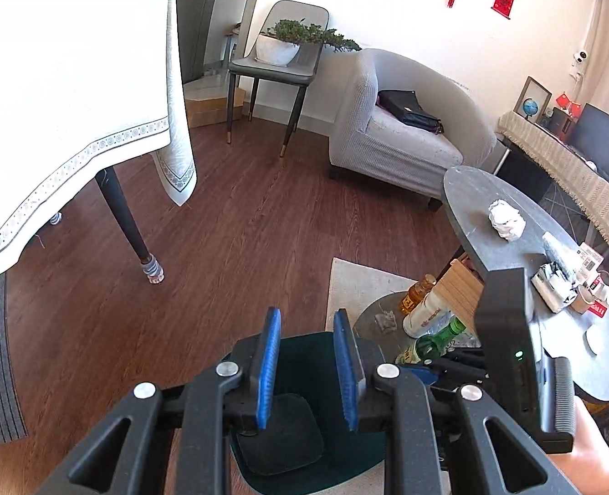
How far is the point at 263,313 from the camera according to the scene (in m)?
0.737

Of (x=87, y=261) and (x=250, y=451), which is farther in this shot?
(x=87, y=261)

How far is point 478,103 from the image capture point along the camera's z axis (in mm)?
1369

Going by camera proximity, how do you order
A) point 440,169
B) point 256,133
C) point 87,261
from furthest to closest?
1. point 256,133
2. point 440,169
3. point 87,261

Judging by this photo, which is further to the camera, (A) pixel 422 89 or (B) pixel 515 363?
(A) pixel 422 89

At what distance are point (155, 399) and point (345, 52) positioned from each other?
5.665 ft

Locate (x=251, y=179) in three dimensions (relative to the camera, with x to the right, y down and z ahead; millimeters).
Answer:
(-228, -293, 1171)

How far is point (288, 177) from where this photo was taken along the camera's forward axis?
4.095ft

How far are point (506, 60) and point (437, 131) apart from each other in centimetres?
85.0

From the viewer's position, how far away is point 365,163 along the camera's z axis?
1.183 metres

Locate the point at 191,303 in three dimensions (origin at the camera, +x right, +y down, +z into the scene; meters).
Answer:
(-0.303, 0.151, 0.699)

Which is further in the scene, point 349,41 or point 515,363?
point 349,41

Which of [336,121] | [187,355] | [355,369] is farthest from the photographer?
[336,121]

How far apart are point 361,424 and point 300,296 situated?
746mm

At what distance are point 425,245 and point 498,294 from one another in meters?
1.104

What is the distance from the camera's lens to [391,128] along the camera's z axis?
1.052 meters

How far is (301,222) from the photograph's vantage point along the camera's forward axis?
1.043m

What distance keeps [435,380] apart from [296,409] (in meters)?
0.464

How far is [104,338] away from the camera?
0.549 metres

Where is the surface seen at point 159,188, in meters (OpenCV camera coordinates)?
(-0.580, -0.236, 0.995)

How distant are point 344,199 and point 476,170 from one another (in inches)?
31.13

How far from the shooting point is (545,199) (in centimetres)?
136.4

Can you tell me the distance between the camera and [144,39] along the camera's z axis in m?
0.260
